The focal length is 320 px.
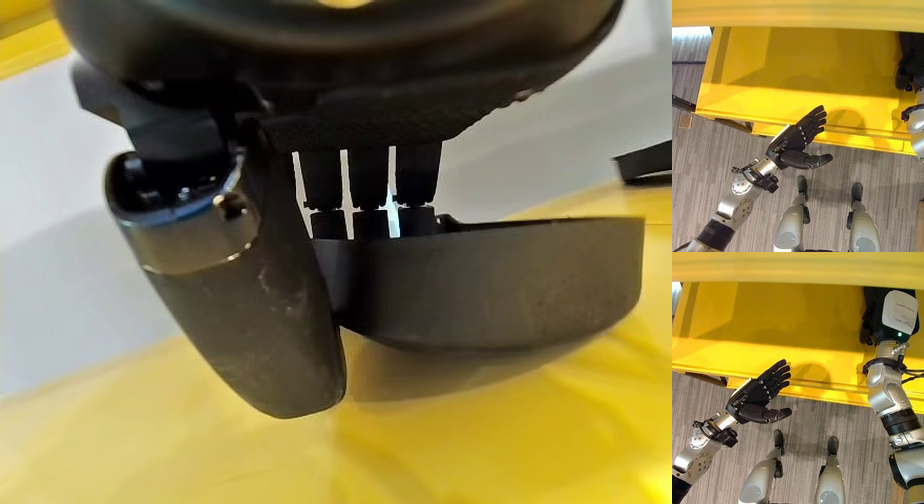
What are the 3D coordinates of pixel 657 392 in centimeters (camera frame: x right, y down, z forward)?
(9.5, 3.8, 9.2)

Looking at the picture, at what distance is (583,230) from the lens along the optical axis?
8.1 cm

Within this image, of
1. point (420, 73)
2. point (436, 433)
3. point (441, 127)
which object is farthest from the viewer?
point (436, 433)

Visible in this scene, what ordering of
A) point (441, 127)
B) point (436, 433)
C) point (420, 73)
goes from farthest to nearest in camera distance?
point (436, 433)
point (441, 127)
point (420, 73)

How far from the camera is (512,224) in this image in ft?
0.286

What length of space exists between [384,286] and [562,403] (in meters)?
0.074

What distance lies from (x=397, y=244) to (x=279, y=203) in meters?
0.039

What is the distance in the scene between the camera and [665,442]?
7.8 centimetres

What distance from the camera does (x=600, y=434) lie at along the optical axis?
8.7 centimetres

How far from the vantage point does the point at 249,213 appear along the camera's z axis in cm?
5.6

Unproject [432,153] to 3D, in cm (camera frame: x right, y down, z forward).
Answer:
(3.8, -4.2, 12.3)

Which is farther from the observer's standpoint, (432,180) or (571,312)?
(432,180)

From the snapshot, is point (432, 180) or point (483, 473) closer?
point (483, 473)

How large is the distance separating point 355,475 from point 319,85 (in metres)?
0.112

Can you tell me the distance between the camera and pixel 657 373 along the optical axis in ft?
0.321

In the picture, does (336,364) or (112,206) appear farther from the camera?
(336,364)

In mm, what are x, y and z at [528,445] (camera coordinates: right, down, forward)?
(59, 56, 97)

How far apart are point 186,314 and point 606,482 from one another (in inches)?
4.17

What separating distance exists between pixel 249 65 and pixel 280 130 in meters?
0.019

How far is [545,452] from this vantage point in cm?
9.0

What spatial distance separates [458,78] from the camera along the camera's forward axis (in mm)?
48

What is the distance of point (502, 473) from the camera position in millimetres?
88
